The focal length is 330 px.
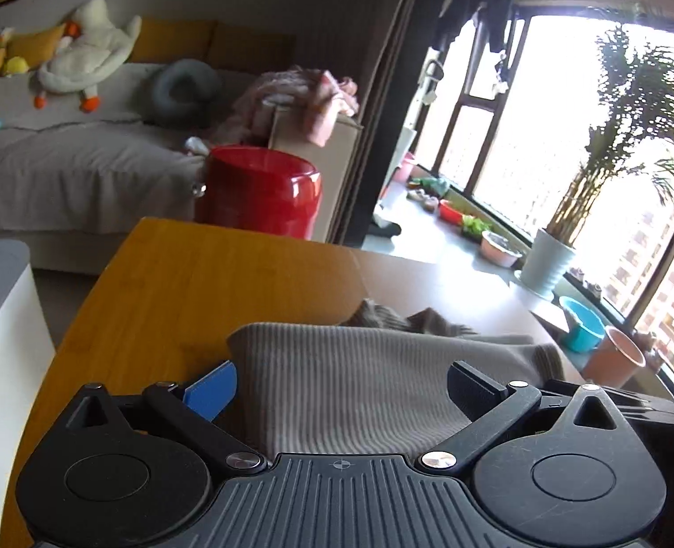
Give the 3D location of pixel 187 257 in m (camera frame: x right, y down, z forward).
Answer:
(-0.151, -0.017, 0.311)

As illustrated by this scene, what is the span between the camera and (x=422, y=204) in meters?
2.953

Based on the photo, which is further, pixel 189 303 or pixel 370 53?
pixel 370 53

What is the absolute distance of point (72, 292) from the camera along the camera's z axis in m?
0.821

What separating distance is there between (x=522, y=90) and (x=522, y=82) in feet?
0.277

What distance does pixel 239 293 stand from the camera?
289 mm

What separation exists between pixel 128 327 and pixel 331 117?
0.735 m

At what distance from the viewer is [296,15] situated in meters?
1.251

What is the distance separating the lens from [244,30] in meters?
1.205

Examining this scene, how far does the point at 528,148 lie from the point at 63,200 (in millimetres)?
2994

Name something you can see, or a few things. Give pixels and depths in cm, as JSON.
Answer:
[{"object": "potted palm", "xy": [553, 257], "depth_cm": 163.2}]

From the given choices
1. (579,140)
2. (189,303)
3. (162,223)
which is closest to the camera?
(189,303)

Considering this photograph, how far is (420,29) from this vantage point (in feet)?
3.501

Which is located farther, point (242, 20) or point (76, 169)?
point (242, 20)

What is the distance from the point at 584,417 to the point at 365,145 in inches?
45.12

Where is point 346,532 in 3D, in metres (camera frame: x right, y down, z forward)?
(0.001, 0.040, 0.040)

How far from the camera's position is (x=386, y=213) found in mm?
2056

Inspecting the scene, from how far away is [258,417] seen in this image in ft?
0.537
